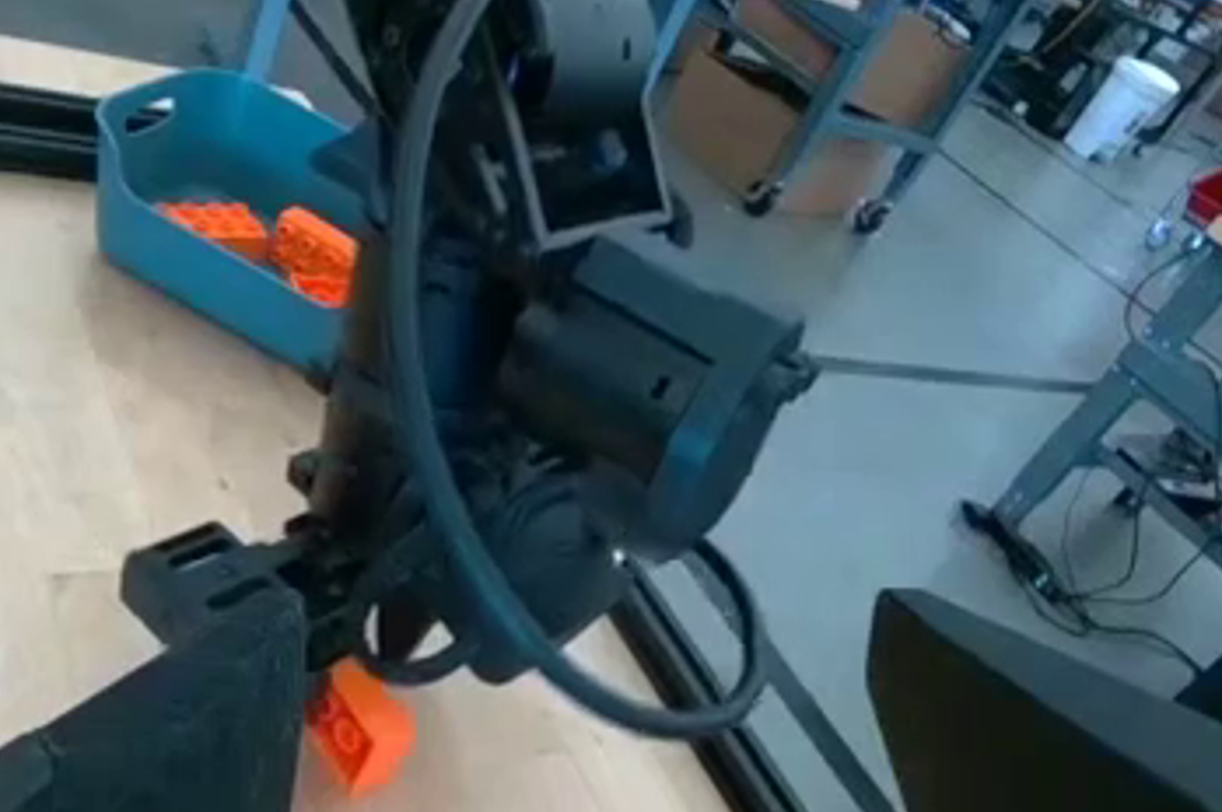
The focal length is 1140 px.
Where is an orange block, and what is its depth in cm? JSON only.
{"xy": [358, 719], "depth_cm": 40.3}
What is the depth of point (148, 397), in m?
0.538
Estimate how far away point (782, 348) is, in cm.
28.5
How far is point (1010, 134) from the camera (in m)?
5.691
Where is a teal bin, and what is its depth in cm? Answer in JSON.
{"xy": [211, 138], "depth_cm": 66.9}
